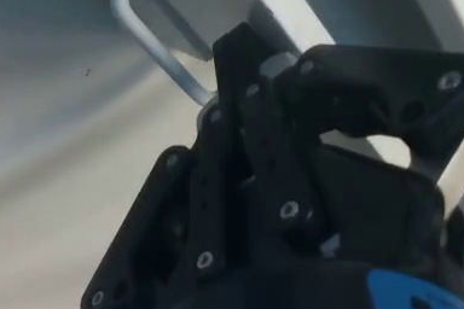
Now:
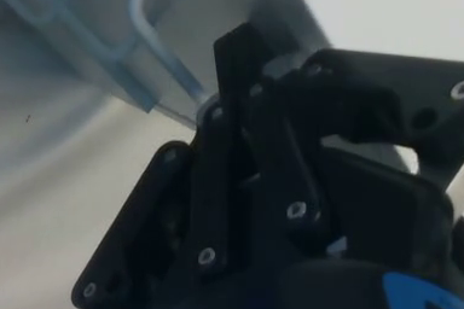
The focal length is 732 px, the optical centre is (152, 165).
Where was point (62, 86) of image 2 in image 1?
[122, 41]
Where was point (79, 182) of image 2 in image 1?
[136, 141]
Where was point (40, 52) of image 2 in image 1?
[101, 5]
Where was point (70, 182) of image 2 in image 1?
[128, 140]
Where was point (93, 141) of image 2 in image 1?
[151, 100]
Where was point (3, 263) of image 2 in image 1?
[60, 217]
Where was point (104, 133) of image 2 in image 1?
[162, 92]
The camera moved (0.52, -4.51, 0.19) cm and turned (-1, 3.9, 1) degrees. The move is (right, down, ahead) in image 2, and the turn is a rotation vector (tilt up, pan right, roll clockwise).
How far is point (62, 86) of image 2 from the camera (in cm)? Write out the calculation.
Same point in image 1: (122, 41)
Lens distortion: small
With the camera's turn undone = (122, 41) rotated by (1, -3.9, -1) degrees = (69, 28)
Parallax in y = 28 - 86 = -58 px
Pixels from centre = 28 - 165 = -137 px
Depth = (focal length · move down - pixels from centre · move ahead) / parallax = (732 · (-4.51) - (-137) · 0.19) / (-58) = (-3301.32 - (-26.03)) / (-58) = -3275.29 / (-58) = 56.5 cm
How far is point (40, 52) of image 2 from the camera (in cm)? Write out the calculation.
Same point in image 1: (101, 5)
Lens distortion: small
With the camera's turn undone = (101, 5) rotated by (1, -3.9, -1) degrees = (47, -8)
Parallax in y = -8 - 52 = -60 px
Pixels from centre = -8 - 165 = -173 px
Depth = (focal length · move down - pixels from centre · move ahead) / parallax = (732 · (-4.51) - (-173) · 0.19) / (-60) = (-3301.32 - (-32.87)) / (-60) = -3268.45 / (-60) = 54.5 cm
